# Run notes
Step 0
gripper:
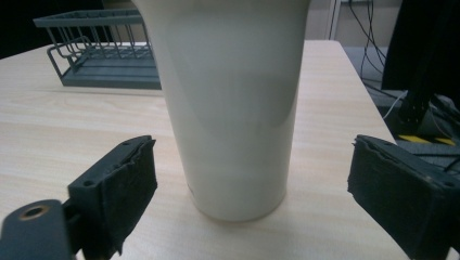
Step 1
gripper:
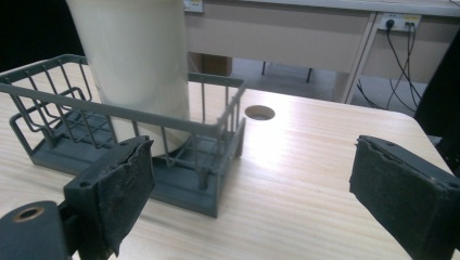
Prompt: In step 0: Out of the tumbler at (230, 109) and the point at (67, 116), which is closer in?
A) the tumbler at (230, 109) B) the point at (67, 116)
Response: A

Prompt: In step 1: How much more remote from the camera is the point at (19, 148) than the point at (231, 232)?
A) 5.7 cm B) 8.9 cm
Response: B

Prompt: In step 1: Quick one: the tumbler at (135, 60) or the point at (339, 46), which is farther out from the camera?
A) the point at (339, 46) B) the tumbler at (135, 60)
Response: A

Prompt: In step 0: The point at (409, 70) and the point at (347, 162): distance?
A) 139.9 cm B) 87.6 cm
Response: A

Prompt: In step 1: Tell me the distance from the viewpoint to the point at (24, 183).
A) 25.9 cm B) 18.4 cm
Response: A

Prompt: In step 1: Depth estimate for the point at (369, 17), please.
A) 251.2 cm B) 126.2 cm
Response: B

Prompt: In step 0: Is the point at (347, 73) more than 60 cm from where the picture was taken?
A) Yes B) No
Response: B

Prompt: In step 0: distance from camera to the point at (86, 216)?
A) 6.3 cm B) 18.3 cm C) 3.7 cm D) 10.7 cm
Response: A

